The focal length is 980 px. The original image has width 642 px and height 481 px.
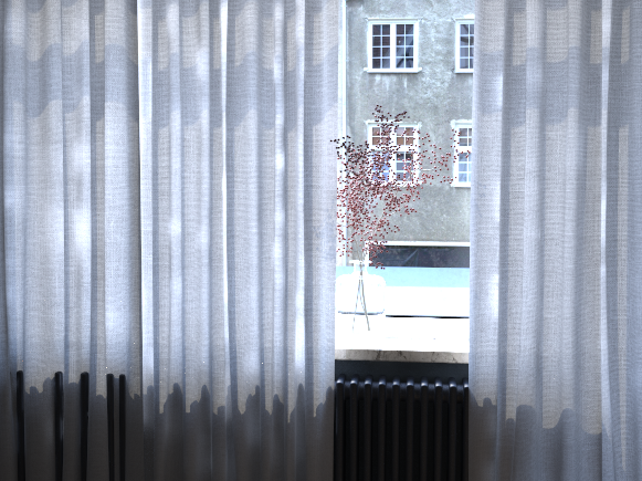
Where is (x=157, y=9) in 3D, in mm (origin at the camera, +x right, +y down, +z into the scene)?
(-530, -749, 3148)

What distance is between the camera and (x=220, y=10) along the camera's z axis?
3140mm

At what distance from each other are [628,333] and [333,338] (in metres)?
0.92

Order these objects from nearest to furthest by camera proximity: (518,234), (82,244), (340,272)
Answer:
(518,234) → (82,244) → (340,272)

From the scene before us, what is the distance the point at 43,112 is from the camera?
3.27m

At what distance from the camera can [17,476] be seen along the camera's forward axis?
11.1 feet

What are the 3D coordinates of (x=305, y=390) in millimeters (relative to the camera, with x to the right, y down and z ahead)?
(-51, 490, 3198)

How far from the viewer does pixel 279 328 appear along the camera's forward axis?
3224 millimetres

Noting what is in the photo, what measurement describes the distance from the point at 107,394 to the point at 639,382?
5.70 feet

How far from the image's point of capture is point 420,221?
355 cm

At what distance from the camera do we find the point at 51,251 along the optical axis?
3.32 meters

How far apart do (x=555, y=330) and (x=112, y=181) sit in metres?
1.53

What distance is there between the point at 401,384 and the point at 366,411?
0.15 meters

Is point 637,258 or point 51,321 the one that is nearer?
point 637,258

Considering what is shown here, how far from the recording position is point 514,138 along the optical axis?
10.1ft

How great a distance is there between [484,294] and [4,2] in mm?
1860

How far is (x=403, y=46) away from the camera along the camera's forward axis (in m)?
3.51

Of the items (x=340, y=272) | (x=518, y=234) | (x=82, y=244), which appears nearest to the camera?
(x=518, y=234)

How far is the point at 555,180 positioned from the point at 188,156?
3.82 ft

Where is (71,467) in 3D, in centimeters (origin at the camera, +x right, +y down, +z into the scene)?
(-86, 78, 333)

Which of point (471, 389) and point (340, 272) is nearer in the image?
point (471, 389)

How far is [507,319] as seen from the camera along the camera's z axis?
10.2 ft

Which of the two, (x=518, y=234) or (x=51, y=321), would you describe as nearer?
(x=518, y=234)
